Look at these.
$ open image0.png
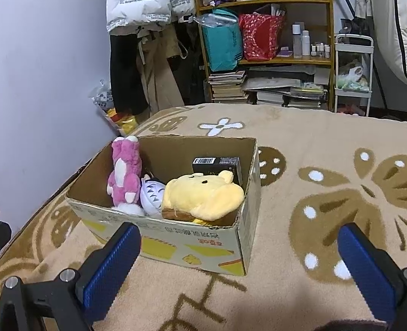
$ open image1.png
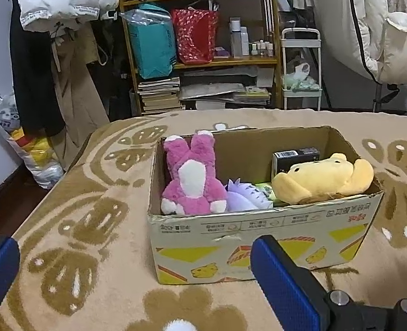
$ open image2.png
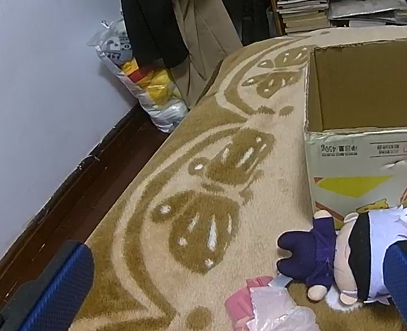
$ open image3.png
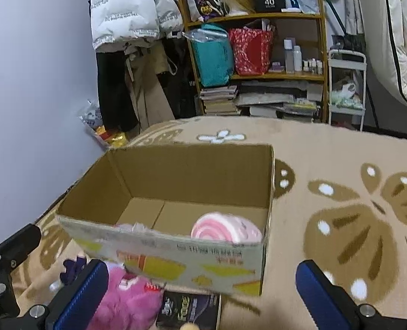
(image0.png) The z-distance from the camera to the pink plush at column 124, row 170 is 34 centimetres.
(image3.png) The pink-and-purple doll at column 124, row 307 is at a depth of 19 centimetres.
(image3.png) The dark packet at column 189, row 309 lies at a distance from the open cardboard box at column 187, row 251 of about 7 centimetres.
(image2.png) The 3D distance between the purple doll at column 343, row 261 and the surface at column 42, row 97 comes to 107 centimetres.
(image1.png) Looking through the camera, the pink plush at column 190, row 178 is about 32 centimetres away.
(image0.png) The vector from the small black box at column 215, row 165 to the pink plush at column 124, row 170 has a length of 14 centimetres.
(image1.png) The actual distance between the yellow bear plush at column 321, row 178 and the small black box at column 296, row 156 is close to 9 centimetres.
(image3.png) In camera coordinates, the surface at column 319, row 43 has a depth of 105 centimetres.
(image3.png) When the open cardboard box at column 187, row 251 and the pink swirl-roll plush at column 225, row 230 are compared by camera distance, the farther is the pink swirl-roll plush.
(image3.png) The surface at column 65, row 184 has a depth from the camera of 116 centimetres.
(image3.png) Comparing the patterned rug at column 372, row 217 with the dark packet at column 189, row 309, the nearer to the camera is the dark packet.
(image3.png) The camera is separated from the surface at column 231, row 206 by 34 centimetres.
